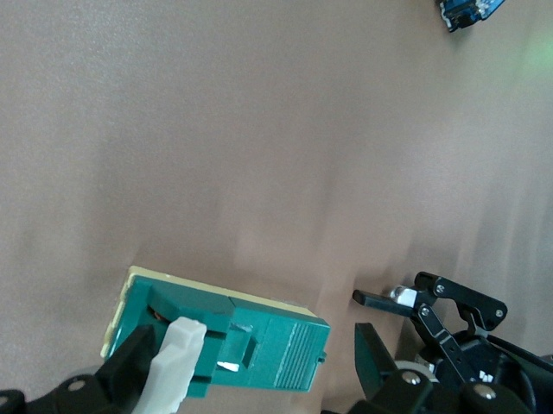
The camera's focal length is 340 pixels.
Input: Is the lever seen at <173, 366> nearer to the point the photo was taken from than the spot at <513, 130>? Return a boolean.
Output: true
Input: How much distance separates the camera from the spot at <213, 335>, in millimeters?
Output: approximately 156 millimeters
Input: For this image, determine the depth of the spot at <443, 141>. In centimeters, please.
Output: approximately 27.7 centimeters
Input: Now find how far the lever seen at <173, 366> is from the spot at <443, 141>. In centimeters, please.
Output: approximately 26.0 centimeters
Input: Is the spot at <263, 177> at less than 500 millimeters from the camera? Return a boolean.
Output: true
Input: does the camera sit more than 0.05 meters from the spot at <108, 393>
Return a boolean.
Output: true
